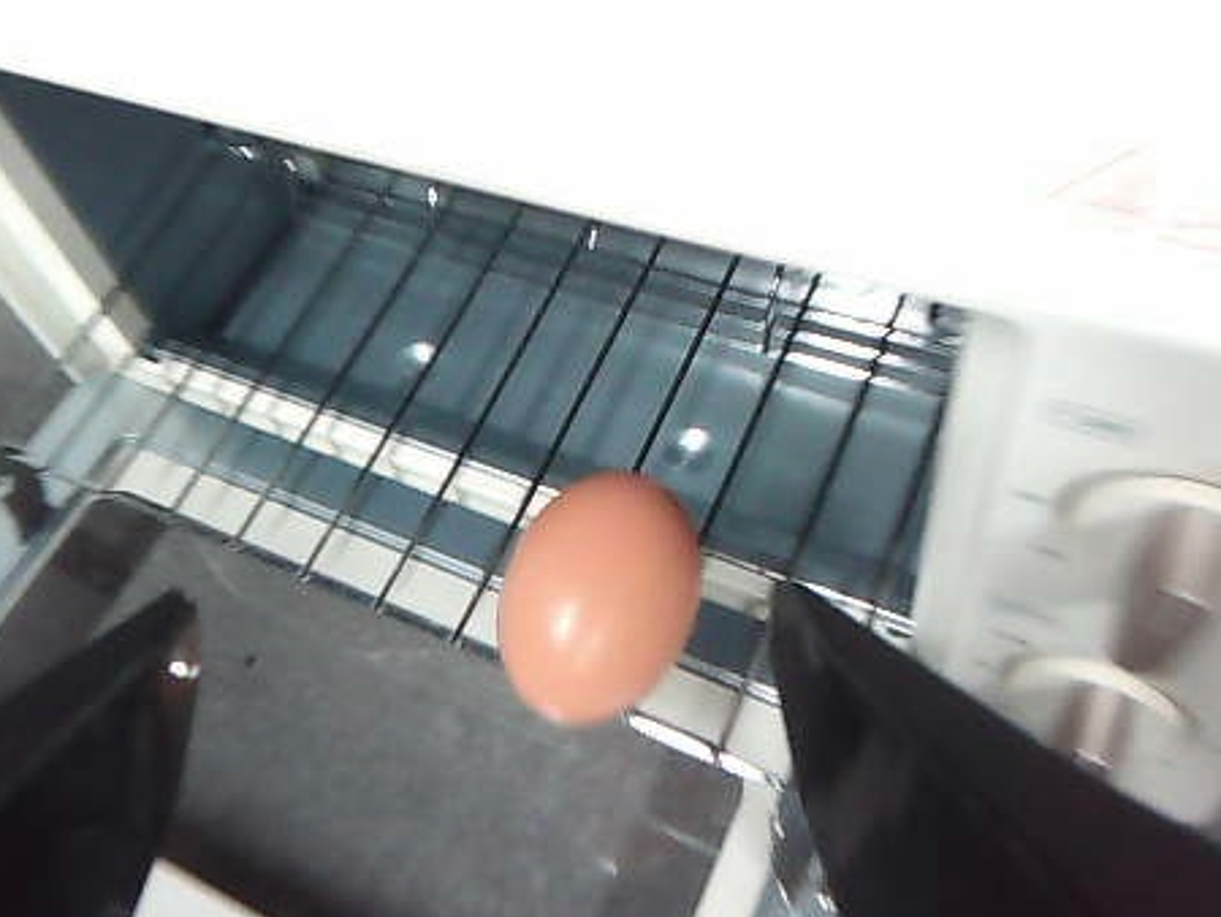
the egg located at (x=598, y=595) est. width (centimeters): 4.3
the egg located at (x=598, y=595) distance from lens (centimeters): 25.5
